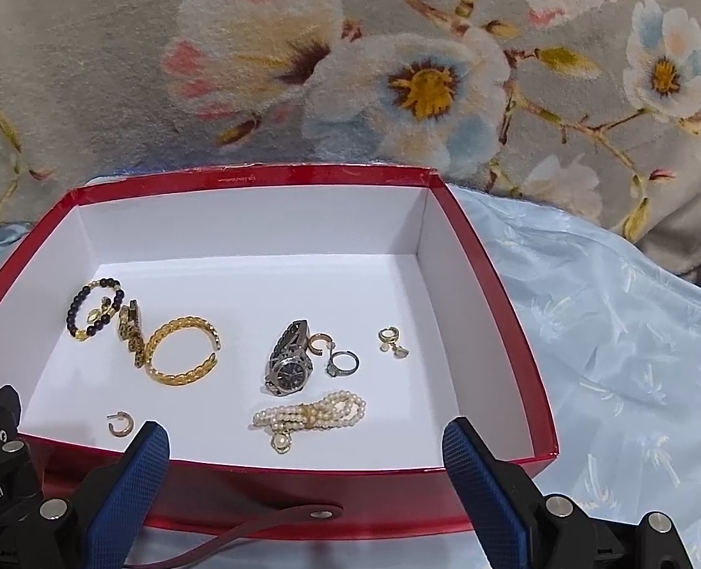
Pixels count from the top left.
The gold cuff at (183,350) and the grey flowered blanket at (305,53) sit about 28.8 centimetres from each other.
Measured point to point, the red box at (490,303) and the gold watch at (130,334) are 25.3 centimetres apart.
Measured in 3D, the distance from the silver watch at (289,366) to pixel (426,386) is 9.4 centimetres.
The range from the camera to the red box at (490,303) is 21.7 centimetres.
